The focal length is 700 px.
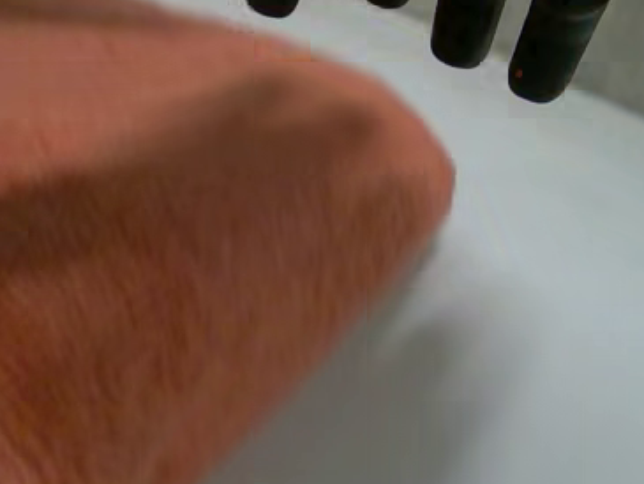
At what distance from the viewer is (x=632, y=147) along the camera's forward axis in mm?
515

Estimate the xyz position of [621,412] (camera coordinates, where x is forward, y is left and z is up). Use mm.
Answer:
(272, -112, -64)

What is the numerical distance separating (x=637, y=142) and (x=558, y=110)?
59 millimetres

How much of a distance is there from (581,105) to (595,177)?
0.469 ft

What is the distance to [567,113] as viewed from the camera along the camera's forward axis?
0.540m

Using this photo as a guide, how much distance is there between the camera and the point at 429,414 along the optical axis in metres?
0.251

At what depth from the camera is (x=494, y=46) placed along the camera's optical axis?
62.8 cm

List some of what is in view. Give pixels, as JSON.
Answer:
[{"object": "towel", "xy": [131, 242]}]

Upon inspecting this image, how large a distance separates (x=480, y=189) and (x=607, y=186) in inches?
3.90

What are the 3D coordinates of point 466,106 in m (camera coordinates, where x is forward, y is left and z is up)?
(0.492, -0.098, 0.093)

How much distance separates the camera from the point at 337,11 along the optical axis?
2.013 feet

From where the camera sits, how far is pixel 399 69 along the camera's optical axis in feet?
1.713

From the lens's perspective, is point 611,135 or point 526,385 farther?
point 611,135

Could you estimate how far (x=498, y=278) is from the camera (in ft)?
1.069

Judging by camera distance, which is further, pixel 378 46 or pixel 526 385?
pixel 378 46

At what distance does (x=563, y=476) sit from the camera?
24.3 centimetres

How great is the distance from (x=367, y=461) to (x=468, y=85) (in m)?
0.367

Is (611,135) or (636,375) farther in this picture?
(611,135)
